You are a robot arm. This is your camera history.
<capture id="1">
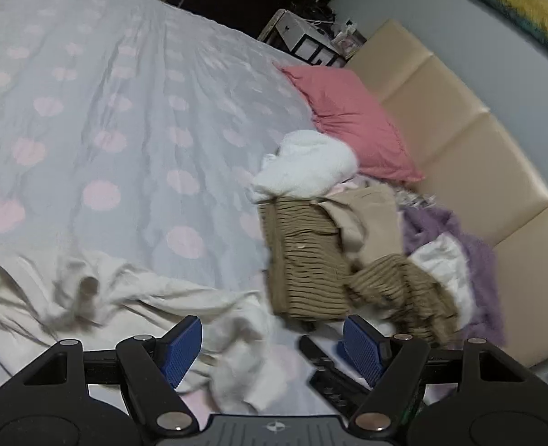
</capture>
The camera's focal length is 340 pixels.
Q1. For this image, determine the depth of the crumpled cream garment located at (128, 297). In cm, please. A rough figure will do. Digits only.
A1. 46

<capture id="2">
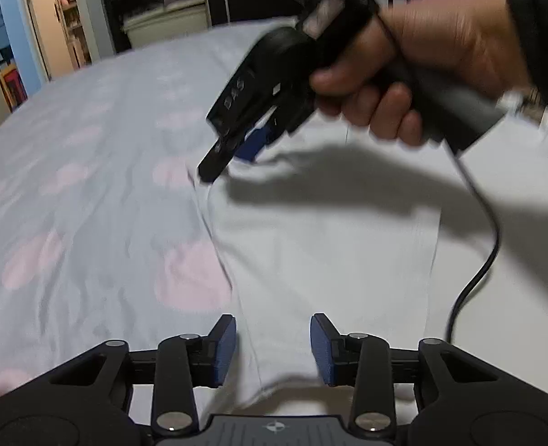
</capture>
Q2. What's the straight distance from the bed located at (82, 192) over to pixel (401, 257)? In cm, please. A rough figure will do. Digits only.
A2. 32

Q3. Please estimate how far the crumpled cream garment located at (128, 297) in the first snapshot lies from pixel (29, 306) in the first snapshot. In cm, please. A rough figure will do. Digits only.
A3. 15

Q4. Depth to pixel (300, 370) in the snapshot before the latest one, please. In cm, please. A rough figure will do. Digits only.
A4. 58

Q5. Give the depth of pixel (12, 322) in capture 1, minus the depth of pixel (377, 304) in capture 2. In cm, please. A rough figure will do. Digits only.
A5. 15

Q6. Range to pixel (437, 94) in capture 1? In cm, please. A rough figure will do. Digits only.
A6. 132

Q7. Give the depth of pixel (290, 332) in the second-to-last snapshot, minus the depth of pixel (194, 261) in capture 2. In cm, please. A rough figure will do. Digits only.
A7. 39

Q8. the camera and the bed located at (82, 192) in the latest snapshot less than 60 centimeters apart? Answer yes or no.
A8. yes

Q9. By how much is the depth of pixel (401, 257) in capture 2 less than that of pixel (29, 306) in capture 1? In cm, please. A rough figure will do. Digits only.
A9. 14

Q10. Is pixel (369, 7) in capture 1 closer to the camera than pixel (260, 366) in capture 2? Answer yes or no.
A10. no

